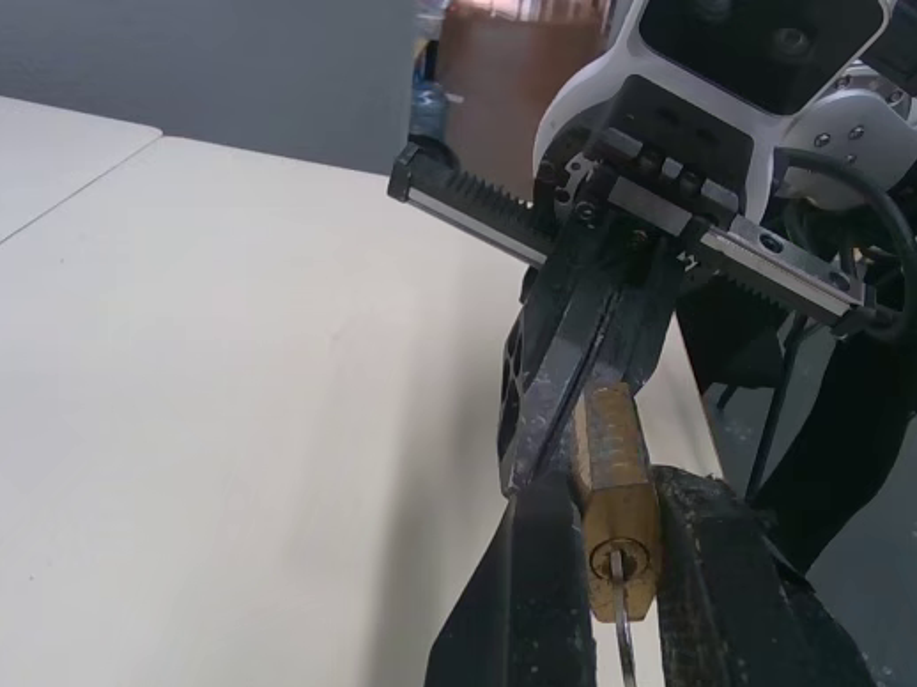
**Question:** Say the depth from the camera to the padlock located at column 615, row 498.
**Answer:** about 8.3 cm

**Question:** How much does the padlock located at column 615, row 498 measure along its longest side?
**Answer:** about 3.6 cm

